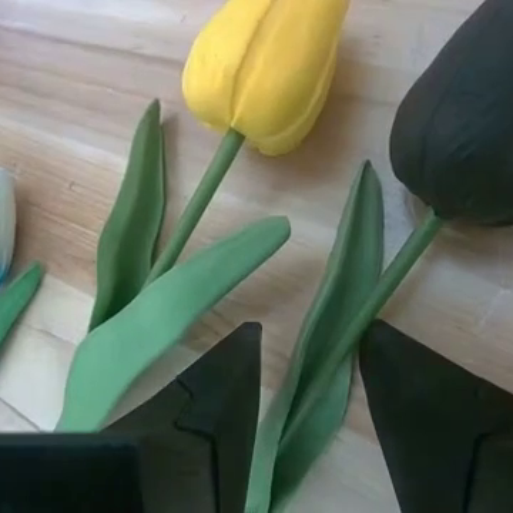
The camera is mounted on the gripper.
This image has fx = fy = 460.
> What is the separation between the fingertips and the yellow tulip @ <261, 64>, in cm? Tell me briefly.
The separation between the fingertips and the yellow tulip @ <261, 64> measures 6.1 cm.
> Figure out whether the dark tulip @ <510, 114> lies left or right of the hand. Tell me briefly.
Relative to the end effector, the dark tulip @ <510, 114> falls on the right.
